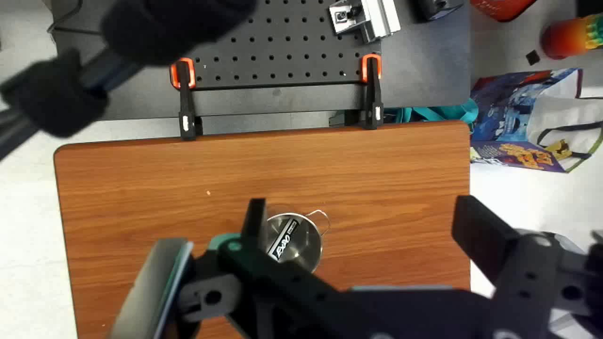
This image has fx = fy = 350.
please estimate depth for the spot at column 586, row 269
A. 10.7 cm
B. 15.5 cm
A.
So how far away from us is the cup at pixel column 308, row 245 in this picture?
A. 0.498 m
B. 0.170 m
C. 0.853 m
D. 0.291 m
A.
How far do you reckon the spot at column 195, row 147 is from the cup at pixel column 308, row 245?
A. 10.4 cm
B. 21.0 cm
B.
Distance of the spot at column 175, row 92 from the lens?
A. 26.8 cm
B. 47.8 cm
B.
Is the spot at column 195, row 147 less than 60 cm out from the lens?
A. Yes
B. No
A.
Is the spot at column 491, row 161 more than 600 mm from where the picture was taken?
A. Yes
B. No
A.
